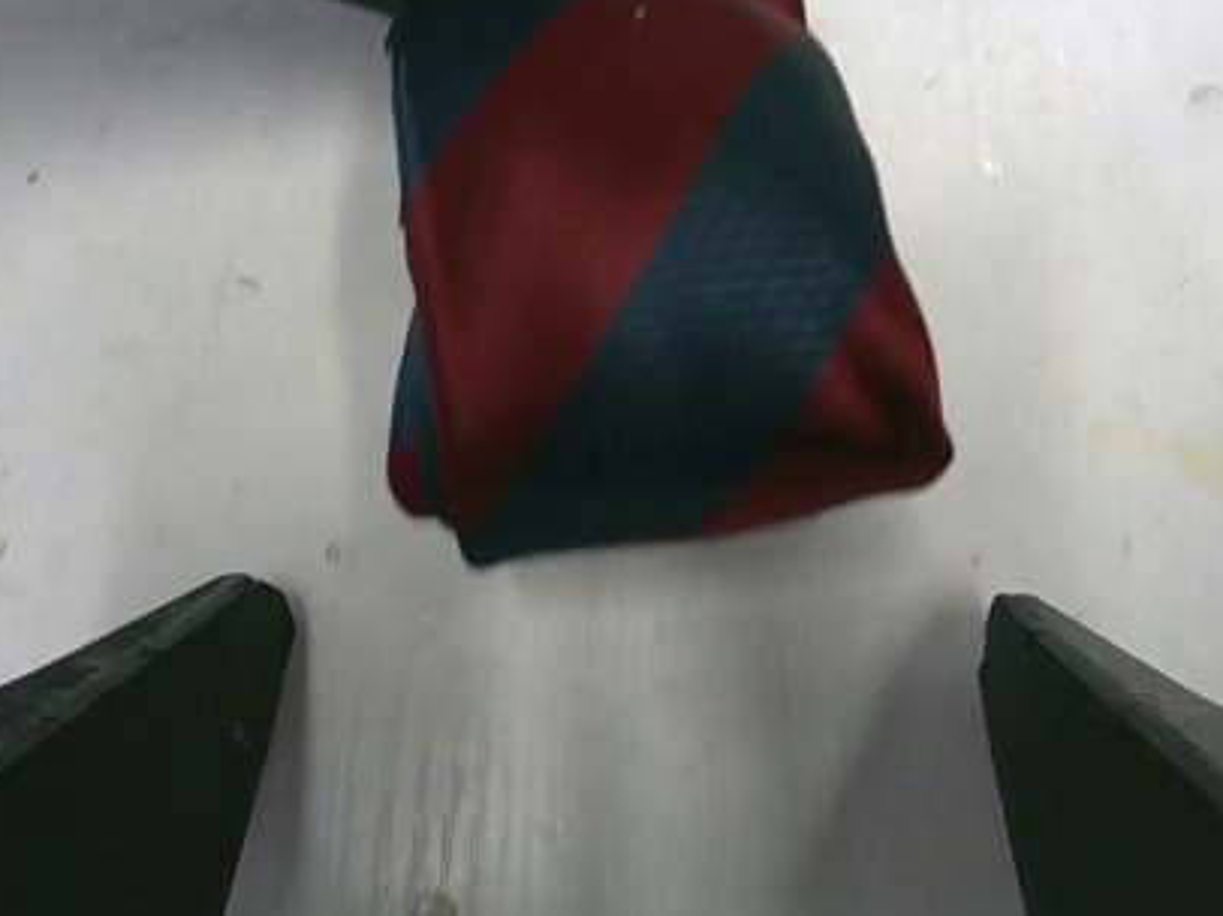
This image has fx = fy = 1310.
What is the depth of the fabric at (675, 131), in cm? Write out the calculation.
True span: about 3.9 cm
Opposite edges: (405, 201), (840, 89)
Span in the image = sqrt((840 - 405)^2 + (201 - 89)^2) = 449 px
Distance = focal length * true span / span in the image = 1310 * 3.9 / 449 = 11.4 cm
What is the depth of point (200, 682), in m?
0.125
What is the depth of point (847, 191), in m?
0.111
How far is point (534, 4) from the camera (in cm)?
11.8
